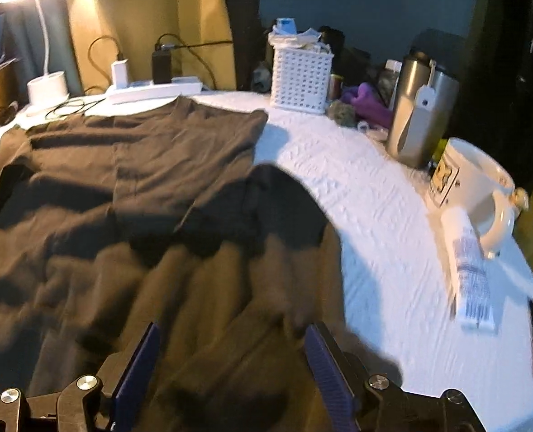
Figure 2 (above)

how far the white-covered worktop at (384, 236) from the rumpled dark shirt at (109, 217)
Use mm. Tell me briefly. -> The distance is about 233 mm.
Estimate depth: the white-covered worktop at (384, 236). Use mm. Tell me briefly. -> Close to 238 mm.
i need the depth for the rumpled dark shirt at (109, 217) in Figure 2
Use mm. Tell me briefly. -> It's about 190 mm away.
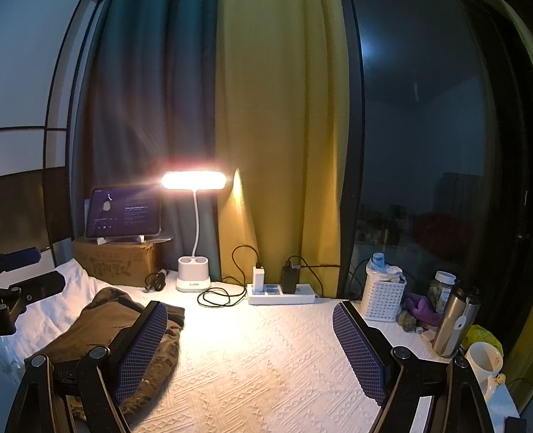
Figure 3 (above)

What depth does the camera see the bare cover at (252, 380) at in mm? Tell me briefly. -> It's about 325 mm away.
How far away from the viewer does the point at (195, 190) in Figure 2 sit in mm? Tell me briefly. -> Looks like 222 mm.
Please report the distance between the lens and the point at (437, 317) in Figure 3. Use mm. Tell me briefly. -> The depth is 422 mm.
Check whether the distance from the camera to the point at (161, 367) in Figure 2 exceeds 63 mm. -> yes
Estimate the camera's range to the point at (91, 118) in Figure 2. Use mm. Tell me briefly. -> The point at (91, 118) in Figure 2 sits about 355 mm away.
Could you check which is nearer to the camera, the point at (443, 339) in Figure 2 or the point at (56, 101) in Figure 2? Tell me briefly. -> The point at (443, 339) in Figure 2, I think.
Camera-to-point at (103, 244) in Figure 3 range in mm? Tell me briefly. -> Around 546 mm.
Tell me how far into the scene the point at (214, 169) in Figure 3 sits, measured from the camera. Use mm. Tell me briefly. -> 592 mm, roughly.
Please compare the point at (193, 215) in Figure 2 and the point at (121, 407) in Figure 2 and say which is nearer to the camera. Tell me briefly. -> the point at (121, 407) in Figure 2
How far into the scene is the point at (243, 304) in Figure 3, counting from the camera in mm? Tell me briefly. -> That's 576 mm.
